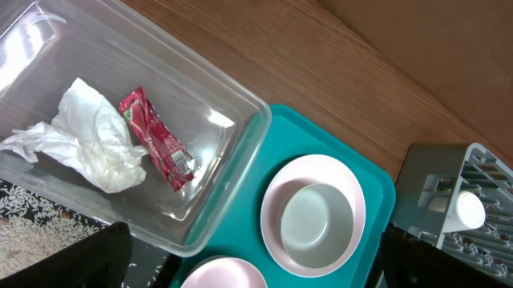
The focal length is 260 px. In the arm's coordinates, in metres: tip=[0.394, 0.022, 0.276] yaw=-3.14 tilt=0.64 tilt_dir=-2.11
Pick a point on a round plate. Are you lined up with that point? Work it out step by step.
Round plate: pixel (314, 169)
Where the gripper would land if lowered straight down: (183, 185)
Error right in the picture ≈ 0.200 m
Error up in the picture ≈ 0.023 m
Picture right, in the arm's axes = (cos(yaw), sin(yaw)) = (cos(-3.14), sin(-3.14)) = (-1.000, -0.002)
Picture up, in the arm's axes = (-sin(yaw), cos(yaw)) = (0.002, -1.000)
Move = error right × picture right + error up × picture up = 0.200 × (-1.000, -0.002) + 0.023 × (0.002, -1.000) = (-0.200, -0.023) m
Target = tip + move = (0.394, 0.022) + (-0.200, -0.023) = (0.194, -0.001) m
Distance to move = √((-0.200)² + (-0.023)²) = 0.201 m
Lined up (within 0.02 m)? 0.201 ≥ 0.02, so no
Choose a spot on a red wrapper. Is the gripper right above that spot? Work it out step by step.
Red wrapper: pixel (173, 161)
Where the gripper would land if lowered straight down: (183, 185)
Error right in the picture ≈ -0.016 m
Error up in the picture ≈ 0.032 m
Picture right, in the arm's axes = (cos(yaw), sin(yaw)) = (cos(-3.14), sin(-3.14)) = (-1.000, -0.002)
Picture up, in the arm's axes = (-sin(yaw), cos(yaw)) = (0.002, -1.000)
Move = error right × picture right + error up × picture up = -0.016 × (-1.000, -0.002) + 0.032 × (0.002, -1.000) = (0.016, -0.032) m
Target = tip + move = (0.394, 0.022) + (0.016, -0.032) = (0.410, -0.010) m
Distance to move = √(0.016² + (-0.032)²) = 0.036 m
Lined up (within 0.02 m)? 0.036 ≥ 0.02, so no
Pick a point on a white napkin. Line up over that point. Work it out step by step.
White napkin: pixel (84, 140)
Where the gripper would land if lowered straight down: (183, 185)
Error right in the picture ≈ -0.111 m
Error up in the picture ≈ 0.053 m
Picture right, in the arm's axes = (cos(yaw), sin(yaw)) = (cos(-3.14), sin(-3.14)) = (-1.000, -0.002)
Picture up, in the arm's axes = (-sin(yaw), cos(yaw)) = (0.002, -1.000)
Move = error right × picture right + error up × picture up = -0.111 × (-1.000, -0.002) + 0.053 × (0.002, -1.000) = (0.111, -0.053) m
Target = tip + move = (0.394, 0.022) + (0.111, -0.053) = (0.505, -0.031) m
Distance to move = √(0.111² + (-0.053)²) = 0.123 m
Already lined up (within 0.02 m)? 0.123 ≥ 0.02, so no
